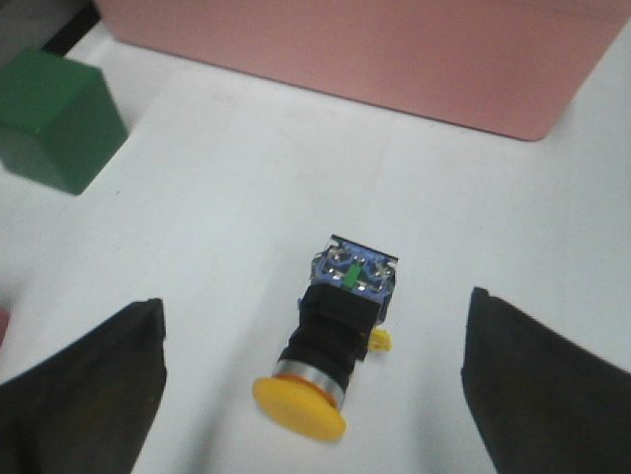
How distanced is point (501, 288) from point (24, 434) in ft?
0.716

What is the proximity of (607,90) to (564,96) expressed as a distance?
3.41 inches

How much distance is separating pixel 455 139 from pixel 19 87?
23.7cm

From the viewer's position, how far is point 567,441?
7.7 centimetres

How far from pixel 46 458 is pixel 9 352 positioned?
0.189 m

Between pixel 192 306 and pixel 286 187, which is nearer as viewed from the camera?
pixel 192 306

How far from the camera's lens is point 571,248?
25.2 centimetres

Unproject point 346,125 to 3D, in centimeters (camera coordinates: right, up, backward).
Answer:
(1.9, 6.8, -29.9)

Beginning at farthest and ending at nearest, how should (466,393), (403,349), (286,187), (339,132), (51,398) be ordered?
(339,132) > (286,187) > (403,349) > (466,393) > (51,398)

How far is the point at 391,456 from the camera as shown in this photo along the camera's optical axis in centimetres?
20.3

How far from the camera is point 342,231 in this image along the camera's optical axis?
26.0 cm

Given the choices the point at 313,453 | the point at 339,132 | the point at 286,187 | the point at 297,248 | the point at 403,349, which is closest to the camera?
the point at 313,453

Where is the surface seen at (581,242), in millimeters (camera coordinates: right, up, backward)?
(135, -2, -253)

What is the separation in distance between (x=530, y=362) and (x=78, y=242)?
0.235 metres

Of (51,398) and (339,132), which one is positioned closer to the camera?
(51,398)

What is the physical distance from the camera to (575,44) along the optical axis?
0.225 meters

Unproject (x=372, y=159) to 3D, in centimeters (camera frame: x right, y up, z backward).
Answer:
(3.3, 4.5, -28.5)

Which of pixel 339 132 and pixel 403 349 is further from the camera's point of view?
pixel 339 132

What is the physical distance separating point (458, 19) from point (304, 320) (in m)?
0.159

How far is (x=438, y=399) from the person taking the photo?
0.705 feet

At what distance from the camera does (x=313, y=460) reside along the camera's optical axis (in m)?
0.202

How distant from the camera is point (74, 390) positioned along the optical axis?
0.245 ft

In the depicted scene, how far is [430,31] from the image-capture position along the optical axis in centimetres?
24.5
